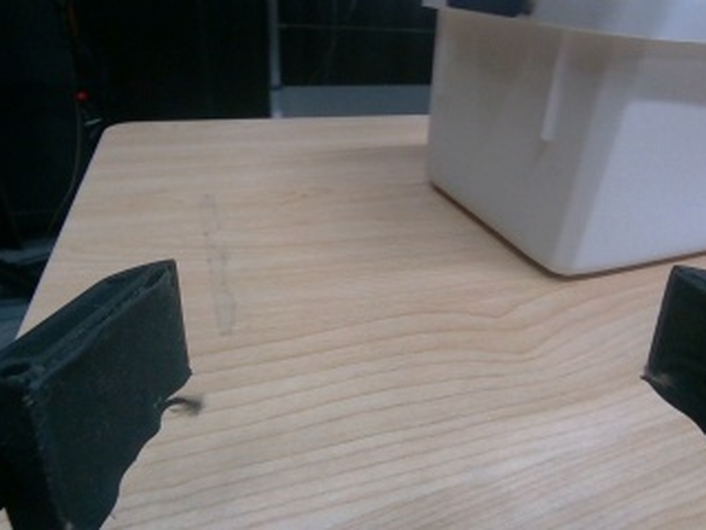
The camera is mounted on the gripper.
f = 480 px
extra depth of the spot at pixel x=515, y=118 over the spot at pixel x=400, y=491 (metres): 0.11
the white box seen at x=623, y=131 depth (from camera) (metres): 0.20
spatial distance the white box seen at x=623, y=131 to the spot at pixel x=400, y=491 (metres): 0.17
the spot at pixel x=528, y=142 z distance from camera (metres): 0.24
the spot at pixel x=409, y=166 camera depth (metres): 0.39
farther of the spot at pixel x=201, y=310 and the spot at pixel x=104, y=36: spot at pixel x=104, y=36
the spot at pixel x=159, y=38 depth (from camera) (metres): 1.61
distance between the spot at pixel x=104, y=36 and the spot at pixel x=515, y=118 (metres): 1.71
